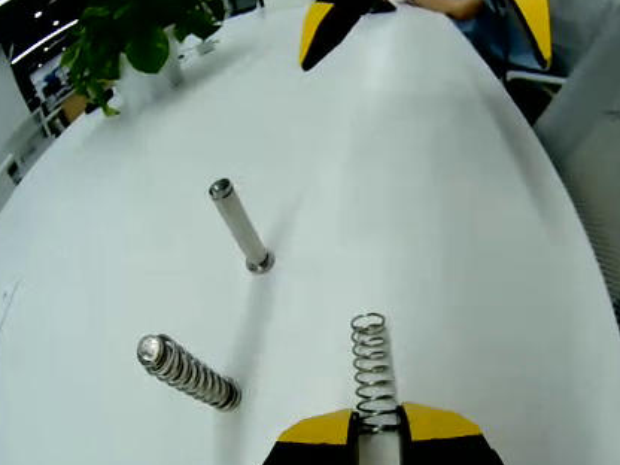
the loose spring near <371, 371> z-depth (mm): 126
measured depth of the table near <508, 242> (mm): 153
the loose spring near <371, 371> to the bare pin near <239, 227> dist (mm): 93
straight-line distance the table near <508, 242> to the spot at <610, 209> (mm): 100
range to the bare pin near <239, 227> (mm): 156
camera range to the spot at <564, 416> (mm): 85
